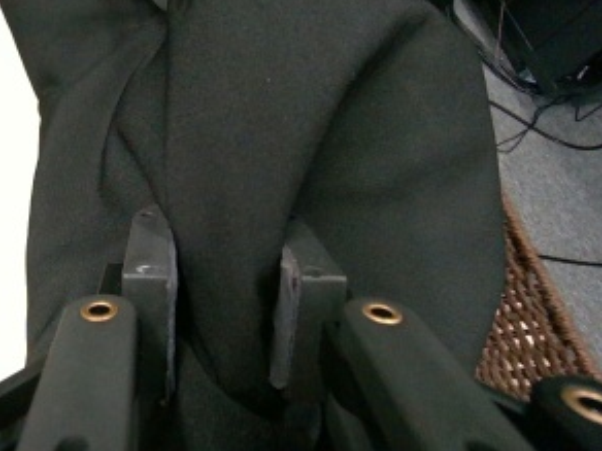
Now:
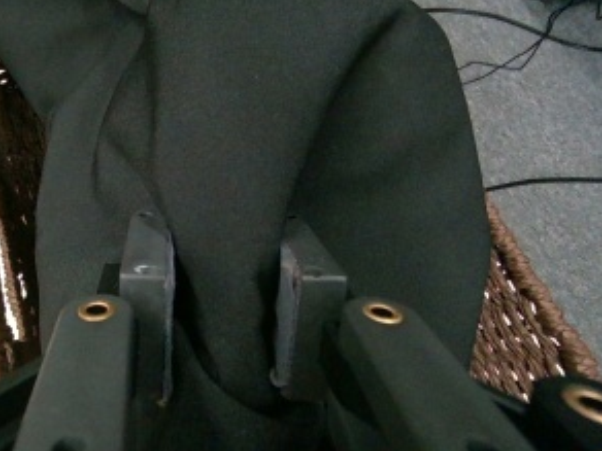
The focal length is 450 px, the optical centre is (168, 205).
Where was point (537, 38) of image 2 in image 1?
[523, 127]
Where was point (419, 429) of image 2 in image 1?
on the gripper
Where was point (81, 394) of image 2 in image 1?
on the gripper
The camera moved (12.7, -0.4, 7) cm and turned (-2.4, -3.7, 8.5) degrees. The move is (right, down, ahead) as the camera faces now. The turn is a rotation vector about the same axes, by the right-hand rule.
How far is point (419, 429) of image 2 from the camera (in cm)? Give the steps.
Same point in image 1: it moves with the camera, so can't triangulate
Depth by eye ≈ 4.8 cm
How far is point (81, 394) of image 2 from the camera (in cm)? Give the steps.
Same point in image 1: it moves with the camera, so can't triangulate
Depth by eye ≈ 5.3 cm
